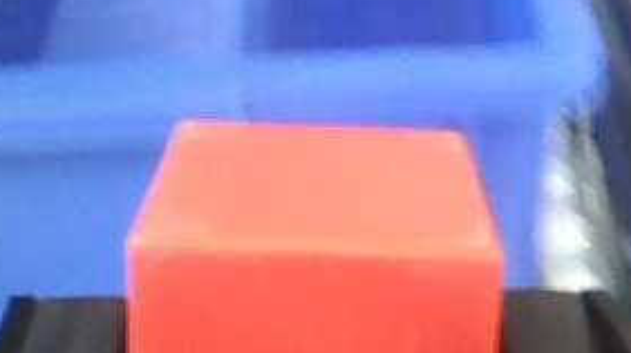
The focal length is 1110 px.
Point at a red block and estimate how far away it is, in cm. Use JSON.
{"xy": [318, 269], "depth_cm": 9.8}
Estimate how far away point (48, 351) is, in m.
0.102
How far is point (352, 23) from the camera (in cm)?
65.1
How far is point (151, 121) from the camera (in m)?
0.357
